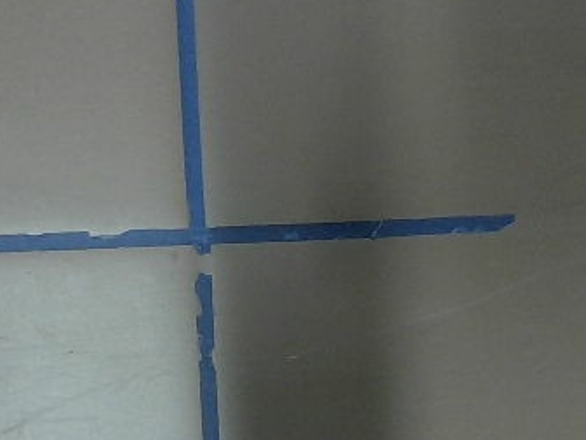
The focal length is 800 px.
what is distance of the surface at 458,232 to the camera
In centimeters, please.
47.9 cm.
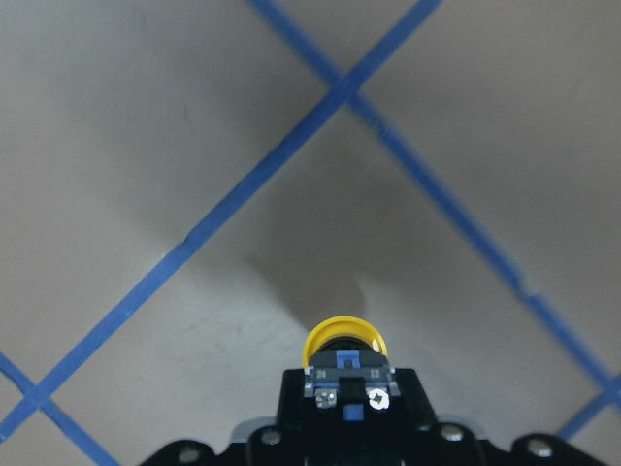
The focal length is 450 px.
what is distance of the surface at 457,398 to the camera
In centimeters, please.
26.4 cm.
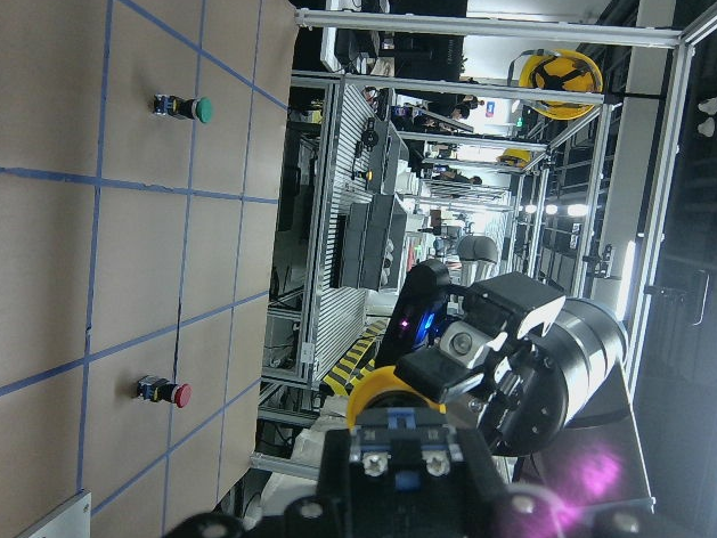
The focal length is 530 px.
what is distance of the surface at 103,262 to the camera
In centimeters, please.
72.3 cm.
